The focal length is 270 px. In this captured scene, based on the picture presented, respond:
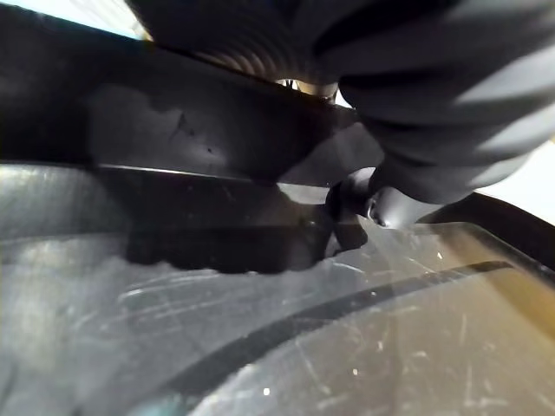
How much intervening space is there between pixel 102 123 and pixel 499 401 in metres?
0.18

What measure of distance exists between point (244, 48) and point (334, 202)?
0.09 metres

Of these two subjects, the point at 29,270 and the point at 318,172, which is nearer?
the point at 29,270

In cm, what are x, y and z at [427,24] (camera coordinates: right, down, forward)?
(2.6, -3.6, 4.9)

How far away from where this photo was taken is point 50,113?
96 mm

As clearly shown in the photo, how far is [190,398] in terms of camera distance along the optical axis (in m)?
0.07

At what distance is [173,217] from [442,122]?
9.6 cm

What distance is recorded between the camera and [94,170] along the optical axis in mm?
112

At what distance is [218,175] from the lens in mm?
137

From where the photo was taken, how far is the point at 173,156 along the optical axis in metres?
0.12

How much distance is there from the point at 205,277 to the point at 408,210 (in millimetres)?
81

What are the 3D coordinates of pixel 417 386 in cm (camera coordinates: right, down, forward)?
(4.5, 5.4, 9.1)

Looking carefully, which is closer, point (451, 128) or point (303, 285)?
point (451, 128)

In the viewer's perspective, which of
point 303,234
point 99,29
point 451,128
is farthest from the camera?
point 303,234

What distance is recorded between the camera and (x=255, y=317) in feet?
0.30

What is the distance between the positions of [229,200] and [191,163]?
0.03 meters

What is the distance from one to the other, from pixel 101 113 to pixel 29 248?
0.175ft

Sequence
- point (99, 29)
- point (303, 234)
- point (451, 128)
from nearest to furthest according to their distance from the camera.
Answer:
point (451, 128) < point (99, 29) < point (303, 234)

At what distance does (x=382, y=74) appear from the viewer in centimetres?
6.2

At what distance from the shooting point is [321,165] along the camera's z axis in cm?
15.6

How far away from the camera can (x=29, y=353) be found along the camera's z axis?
6.5 cm

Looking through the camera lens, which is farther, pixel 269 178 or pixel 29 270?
pixel 269 178

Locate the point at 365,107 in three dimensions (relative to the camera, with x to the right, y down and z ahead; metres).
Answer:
(0.021, -0.031, 0.071)
